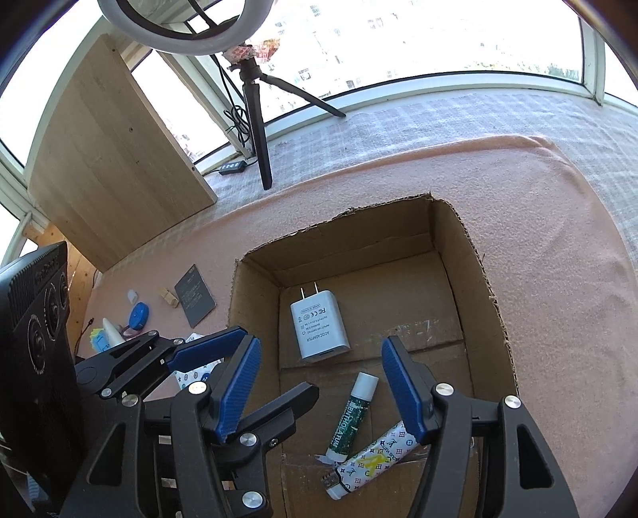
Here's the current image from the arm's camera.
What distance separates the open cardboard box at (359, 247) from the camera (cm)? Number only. 19.8
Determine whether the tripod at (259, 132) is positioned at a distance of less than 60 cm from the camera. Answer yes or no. yes
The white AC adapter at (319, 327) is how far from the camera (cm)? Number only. 17.9
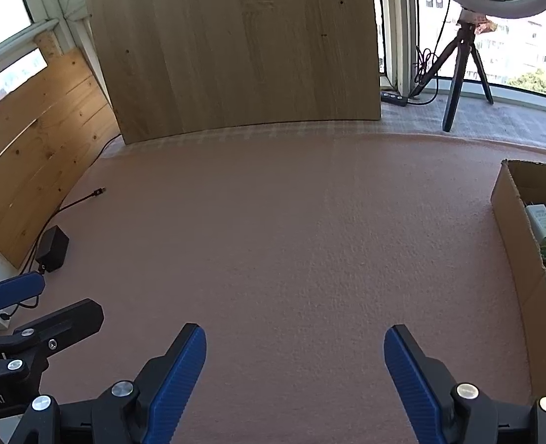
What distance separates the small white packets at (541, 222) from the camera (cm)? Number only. 23.9
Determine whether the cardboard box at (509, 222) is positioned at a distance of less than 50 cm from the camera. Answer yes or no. yes
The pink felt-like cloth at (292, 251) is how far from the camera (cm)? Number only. 32.9
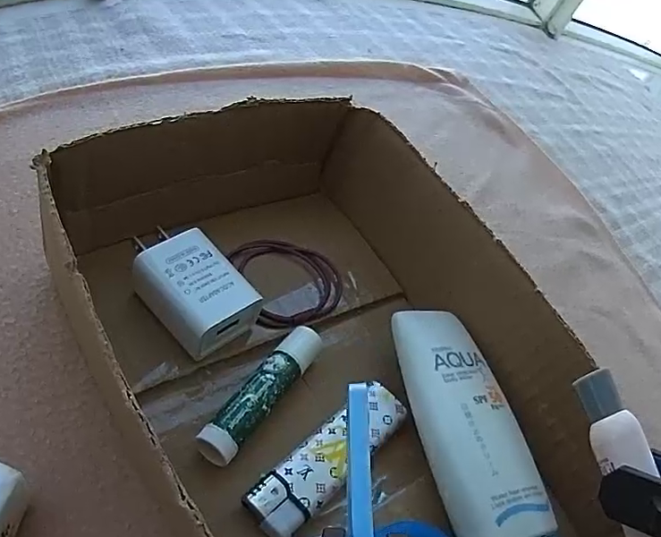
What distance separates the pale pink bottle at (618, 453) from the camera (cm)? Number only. 16.1
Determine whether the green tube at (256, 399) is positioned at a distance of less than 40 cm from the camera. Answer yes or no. yes
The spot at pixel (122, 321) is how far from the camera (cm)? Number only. 22.2
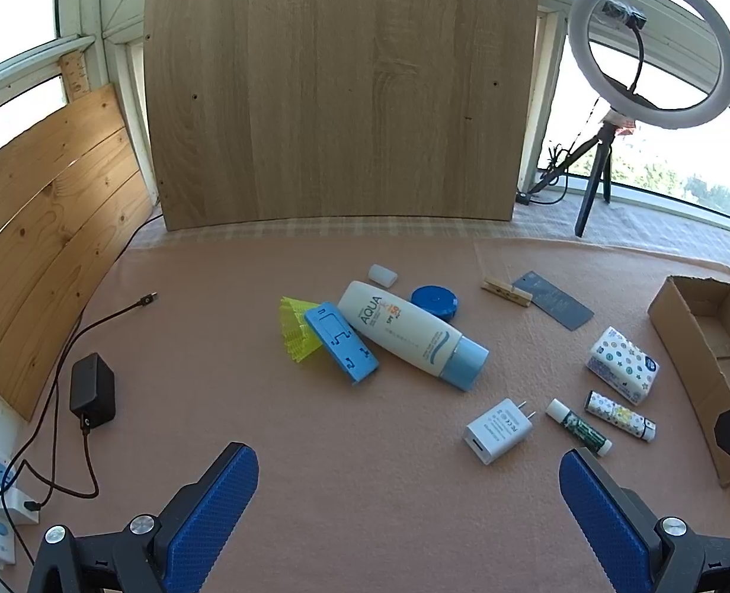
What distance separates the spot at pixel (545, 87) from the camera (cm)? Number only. 45.6
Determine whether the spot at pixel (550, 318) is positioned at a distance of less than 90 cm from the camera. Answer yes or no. yes
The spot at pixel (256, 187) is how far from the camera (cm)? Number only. 50.7
